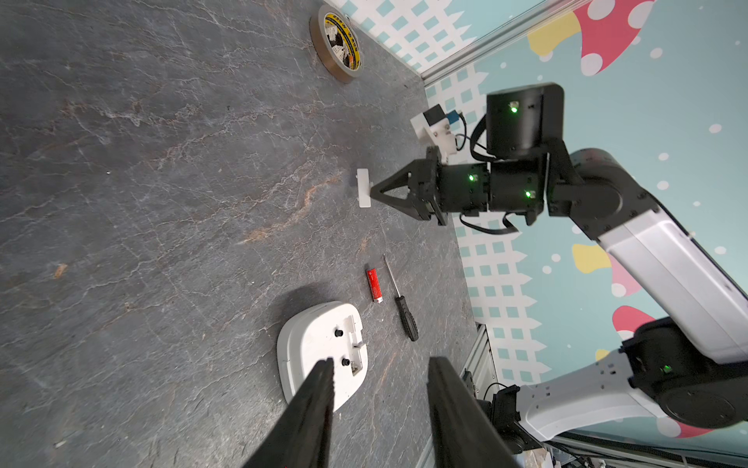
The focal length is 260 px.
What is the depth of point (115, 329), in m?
0.170
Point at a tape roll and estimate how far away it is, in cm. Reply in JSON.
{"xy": [336, 41], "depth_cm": 40.9}
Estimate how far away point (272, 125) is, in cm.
29.8
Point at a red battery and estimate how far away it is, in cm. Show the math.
Location: (374, 285)
Opposite edges: (370, 268), (378, 302)
Size in pixels = √((378 − 370)² + (302 − 268)²) = 35 px
True size ≈ 4.9 cm
Depth = focal length × true size ÷ size in pixels = 260 × 4.9 ÷ 35 = 36.4 cm
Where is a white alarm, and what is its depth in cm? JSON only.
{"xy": [311, 349], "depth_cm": 24.3}
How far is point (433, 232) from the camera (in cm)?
61.6
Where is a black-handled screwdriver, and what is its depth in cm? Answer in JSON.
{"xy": [402, 306], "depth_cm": 43.1}
